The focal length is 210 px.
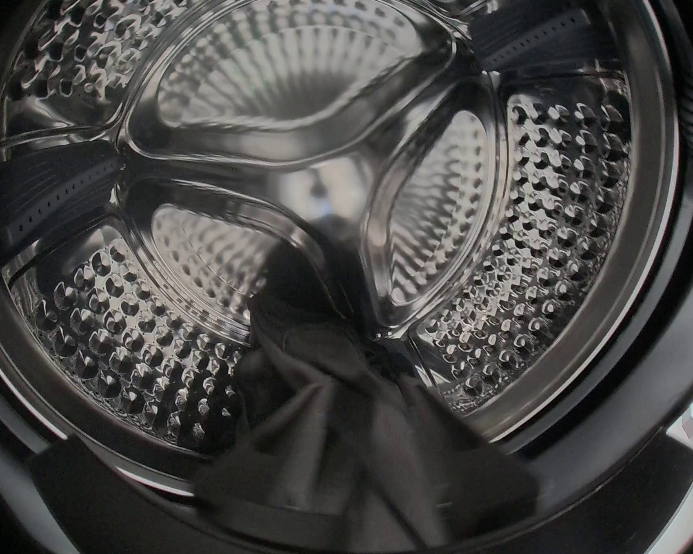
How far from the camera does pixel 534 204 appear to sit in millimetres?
204

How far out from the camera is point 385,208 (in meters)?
0.220

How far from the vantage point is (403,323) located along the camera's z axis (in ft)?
1.148

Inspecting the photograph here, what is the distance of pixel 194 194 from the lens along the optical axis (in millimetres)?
192

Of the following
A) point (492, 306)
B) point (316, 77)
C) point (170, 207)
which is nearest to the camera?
point (316, 77)

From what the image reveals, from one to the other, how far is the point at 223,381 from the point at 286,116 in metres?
0.319

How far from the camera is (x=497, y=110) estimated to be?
188mm

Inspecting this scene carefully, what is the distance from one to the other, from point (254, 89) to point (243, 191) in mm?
102

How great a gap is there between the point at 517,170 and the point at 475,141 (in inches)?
2.78

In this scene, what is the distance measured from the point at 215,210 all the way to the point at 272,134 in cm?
10.2

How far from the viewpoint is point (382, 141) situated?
18.4cm

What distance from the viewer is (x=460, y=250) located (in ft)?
1.006

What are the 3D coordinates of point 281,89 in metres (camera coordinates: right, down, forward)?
(-0.064, -0.174, 0.151)

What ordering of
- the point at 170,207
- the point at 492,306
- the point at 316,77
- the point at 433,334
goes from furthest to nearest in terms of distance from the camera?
the point at 433,334, the point at 492,306, the point at 170,207, the point at 316,77

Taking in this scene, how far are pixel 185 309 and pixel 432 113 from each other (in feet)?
1.351

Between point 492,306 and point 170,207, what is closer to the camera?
point 170,207

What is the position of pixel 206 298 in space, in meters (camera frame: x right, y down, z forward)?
(-0.212, 0.034, 0.289)

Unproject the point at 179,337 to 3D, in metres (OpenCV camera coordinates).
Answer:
(-0.222, 0.082, 0.236)

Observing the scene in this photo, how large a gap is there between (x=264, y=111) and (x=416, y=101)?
0.509 feet

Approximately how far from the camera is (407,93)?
169mm

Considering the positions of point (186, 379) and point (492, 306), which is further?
point (492, 306)

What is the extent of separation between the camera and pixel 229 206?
0.659ft

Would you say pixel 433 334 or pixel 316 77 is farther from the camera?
pixel 433 334
